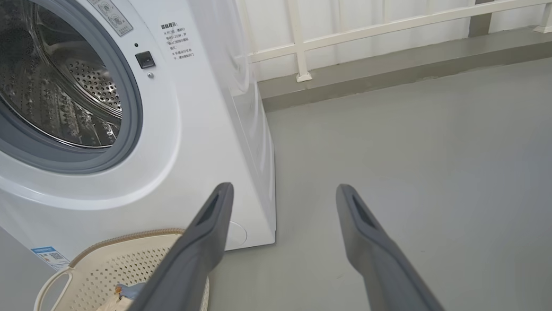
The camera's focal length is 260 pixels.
> Of point x=524, y=112 and point x=93, y=258, which lies nearer to the camera?
A) point x=524, y=112
B) point x=93, y=258
B
> Of point x=531, y=28 and point x=51, y=243, which lies nearer to the camera?
A) point x=531, y=28
B) point x=51, y=243
B
> Of point x=312, y=25 and point x=99, y=21, which lies nearer to the camera?
A) point x=99, y=21
B) point x=312, y=25
A
> Depth estimate for point x=52, y=219, please.
A) 27.8 cm
B) 99.7 cm
C) 188.8 cm
D) 52.7 cm
D
